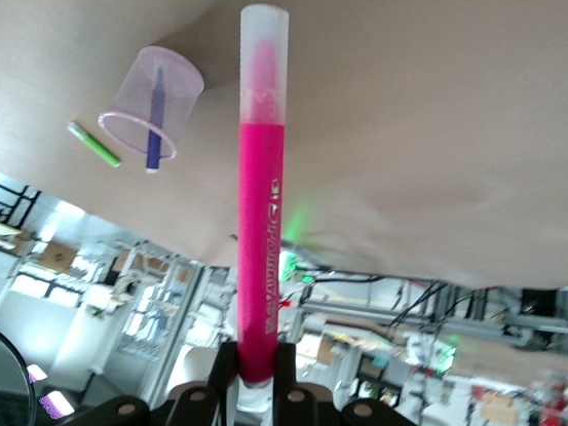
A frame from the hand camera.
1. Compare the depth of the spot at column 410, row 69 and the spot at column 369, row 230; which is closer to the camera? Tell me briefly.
That's the spot at column 410, row 69.
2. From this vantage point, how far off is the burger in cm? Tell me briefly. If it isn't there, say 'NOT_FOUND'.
NOT_FOUND
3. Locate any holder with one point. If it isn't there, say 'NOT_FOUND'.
column 155, row 97
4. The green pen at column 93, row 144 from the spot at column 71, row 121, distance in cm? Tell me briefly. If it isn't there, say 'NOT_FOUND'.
approx 6.0 cm
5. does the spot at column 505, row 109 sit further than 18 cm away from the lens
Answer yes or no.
yes
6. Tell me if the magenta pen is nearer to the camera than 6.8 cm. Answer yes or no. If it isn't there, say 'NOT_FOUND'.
no
